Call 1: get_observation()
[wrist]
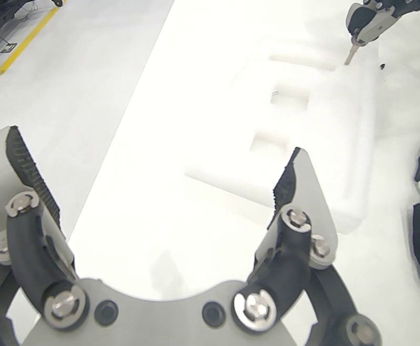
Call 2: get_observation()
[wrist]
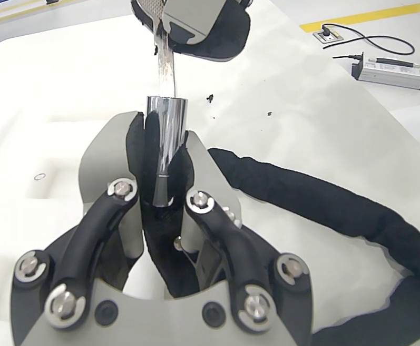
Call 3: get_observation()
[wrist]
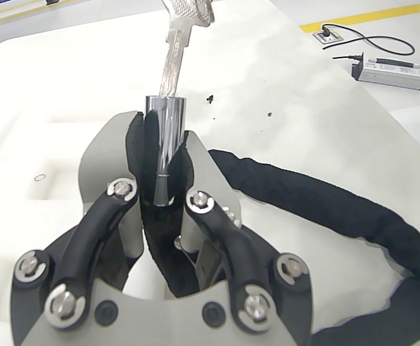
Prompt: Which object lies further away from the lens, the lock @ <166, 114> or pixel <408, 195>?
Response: pixel <408, 195>

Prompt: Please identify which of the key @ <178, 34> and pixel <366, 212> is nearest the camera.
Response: the key @ <178, 34>

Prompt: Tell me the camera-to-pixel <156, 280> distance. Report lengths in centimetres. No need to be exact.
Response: about 17 centimetres

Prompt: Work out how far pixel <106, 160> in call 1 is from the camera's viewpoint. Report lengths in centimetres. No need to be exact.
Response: about 36 centimetres

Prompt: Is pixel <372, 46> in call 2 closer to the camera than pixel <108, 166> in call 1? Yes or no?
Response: no

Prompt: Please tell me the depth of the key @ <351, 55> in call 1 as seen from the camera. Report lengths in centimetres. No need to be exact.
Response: about 39 centimetres

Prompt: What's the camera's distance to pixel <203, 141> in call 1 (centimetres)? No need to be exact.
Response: about 33 centimetres

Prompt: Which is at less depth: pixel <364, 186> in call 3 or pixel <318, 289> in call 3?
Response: pixel <318, 289> in call 3

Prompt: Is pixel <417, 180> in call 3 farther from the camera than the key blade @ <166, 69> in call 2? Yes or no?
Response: yes

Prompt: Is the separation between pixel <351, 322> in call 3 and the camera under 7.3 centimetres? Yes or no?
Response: no

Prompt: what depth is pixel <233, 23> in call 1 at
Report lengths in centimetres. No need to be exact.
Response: about 51 centimetres

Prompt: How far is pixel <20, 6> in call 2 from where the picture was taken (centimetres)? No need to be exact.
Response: about 221 centimetres

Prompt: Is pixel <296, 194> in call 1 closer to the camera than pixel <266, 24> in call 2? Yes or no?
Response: yes

